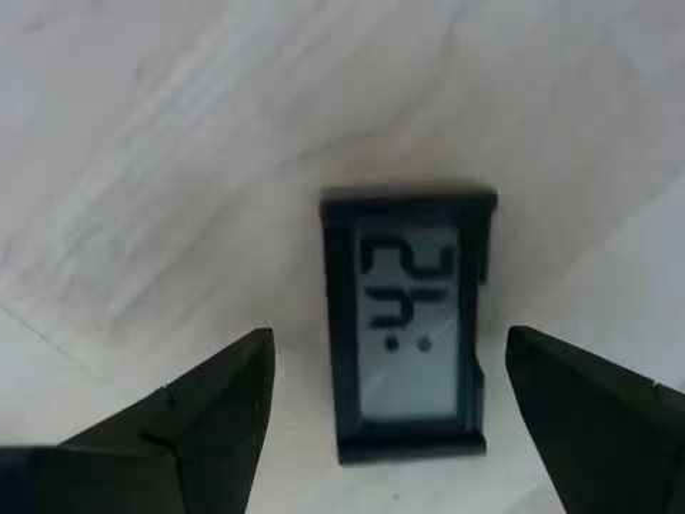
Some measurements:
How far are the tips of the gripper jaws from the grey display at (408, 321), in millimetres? Approx. 11 millimetres.
